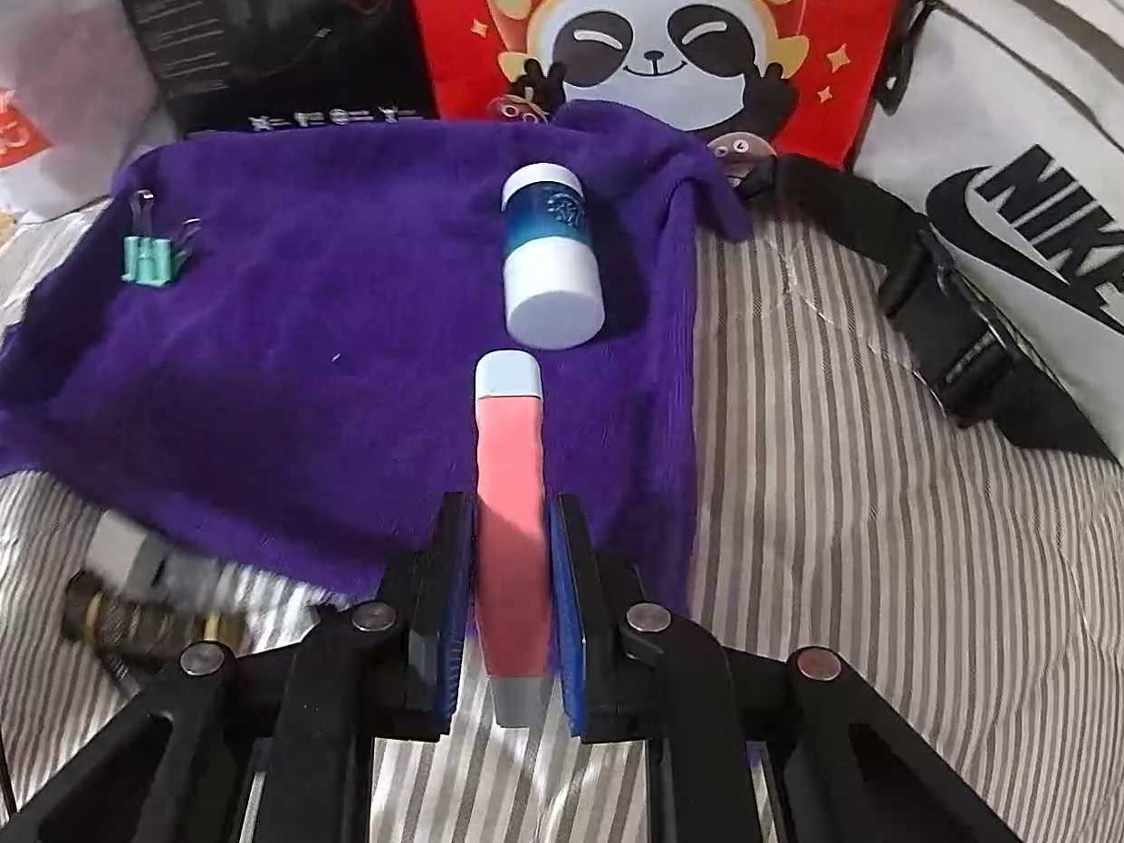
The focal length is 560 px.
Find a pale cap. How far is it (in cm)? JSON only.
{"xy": [509, 375], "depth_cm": 13.7}
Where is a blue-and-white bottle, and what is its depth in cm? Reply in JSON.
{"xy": [551, 256], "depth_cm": 19.8}
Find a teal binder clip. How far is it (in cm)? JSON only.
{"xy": [149, 260], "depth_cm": 26.2}
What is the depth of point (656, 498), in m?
0.154
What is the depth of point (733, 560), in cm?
17.1
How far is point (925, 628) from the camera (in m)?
0.143
